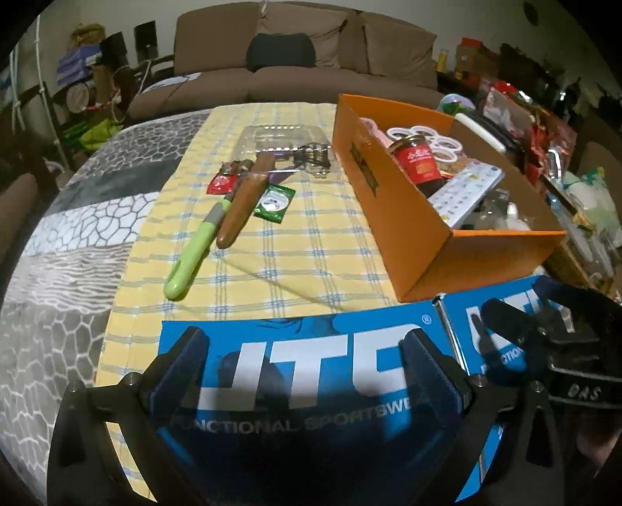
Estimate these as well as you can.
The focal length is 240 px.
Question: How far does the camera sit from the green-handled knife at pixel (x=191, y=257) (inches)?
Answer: 7.9

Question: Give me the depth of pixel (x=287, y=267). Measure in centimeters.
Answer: 21.3

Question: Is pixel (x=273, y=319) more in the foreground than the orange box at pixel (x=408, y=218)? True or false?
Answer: true

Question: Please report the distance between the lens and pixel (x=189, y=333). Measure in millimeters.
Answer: 96

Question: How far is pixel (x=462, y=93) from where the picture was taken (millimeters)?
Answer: 992

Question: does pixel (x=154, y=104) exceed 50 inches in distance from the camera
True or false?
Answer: false

